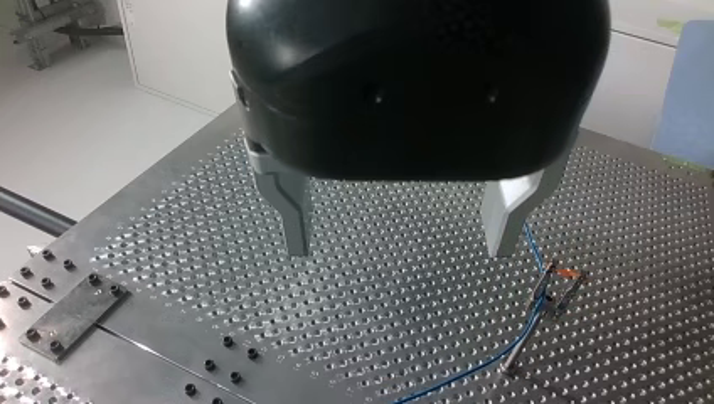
- Work out how far the surface at x=140, y=256 is from the camera's viewpoint.
- 0.606 m
- Which is farther away in this picture, the surface at x=243, y=283 or the surface at x=154, y=169?
- the surface at x=154, y=169
- What's the distance to the thin post at x=514, y=356 from the camera position?
- 0.536 m
- The surface at x=213, y=187 or the surface at x=192, y=281: which one is farther away from the camera?
- the surface at x=213, y=187
- Estimate the camera's range to the surface at x=271, y=332.
- 0.553 m
- Can you estimate how far the thin post at x=514, y=356 is from the surface at x=271, y=332?
- 0.258 m
- Say the depth of the surface at x=132, y=214.
- 0.653 m
- Estimate the true distance between the surface at x=243, y=283 and the surface at x=192, y=281.
- 0.057 m
